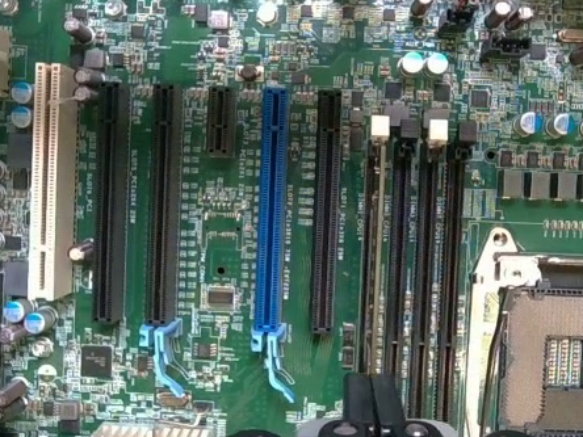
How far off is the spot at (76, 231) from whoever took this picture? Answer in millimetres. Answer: 207 millimetres
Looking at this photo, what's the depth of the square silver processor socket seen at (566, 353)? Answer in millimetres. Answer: 196 millimetres
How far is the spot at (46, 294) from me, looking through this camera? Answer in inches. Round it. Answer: 8 inches
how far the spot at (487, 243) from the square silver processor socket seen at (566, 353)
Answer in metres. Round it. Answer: 0.05 metres
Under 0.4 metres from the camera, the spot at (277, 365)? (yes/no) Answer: yes
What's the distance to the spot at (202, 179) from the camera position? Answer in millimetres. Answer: 203 millimetres
